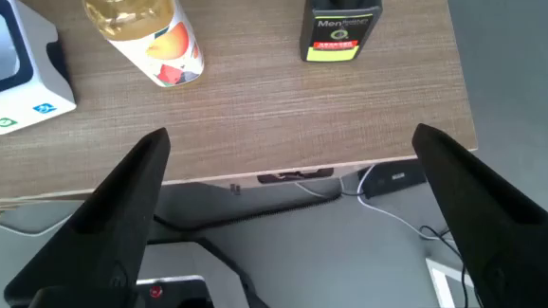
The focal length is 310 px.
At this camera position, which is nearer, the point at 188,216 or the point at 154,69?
the point at 154,69

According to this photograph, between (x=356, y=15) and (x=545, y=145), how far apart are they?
1228mm

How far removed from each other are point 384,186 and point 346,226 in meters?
0.196

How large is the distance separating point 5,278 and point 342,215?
3.774 feet

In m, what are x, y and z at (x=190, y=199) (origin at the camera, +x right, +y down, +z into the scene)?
(-0.284, 0.153, 1.036)

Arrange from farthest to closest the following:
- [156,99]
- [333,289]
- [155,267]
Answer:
[333,289], [155,267], [156,99]

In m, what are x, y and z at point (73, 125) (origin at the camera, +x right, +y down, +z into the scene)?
(-0.234, -0.033, 0.350)

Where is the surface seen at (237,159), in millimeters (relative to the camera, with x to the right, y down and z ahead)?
(-41, 6, 343)

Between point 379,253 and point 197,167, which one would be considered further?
point 379,253

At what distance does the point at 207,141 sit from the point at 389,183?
89.1 cm

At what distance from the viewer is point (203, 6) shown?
0.371 meters

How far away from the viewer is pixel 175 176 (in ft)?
1.114

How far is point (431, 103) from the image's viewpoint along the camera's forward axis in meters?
0.352

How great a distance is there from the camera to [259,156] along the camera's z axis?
1.127 feet

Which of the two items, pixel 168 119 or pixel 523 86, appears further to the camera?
pixel 523 86

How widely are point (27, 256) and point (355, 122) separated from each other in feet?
3.918

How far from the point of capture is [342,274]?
3.373 feet

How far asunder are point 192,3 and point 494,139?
45.28 inches

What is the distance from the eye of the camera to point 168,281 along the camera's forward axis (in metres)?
0.770

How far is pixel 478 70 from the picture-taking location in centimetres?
114.2

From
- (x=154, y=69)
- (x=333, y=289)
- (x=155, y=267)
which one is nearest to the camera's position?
(x=154, y=69)

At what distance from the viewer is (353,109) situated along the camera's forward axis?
1.152 feet

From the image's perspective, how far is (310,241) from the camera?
104.0 cm
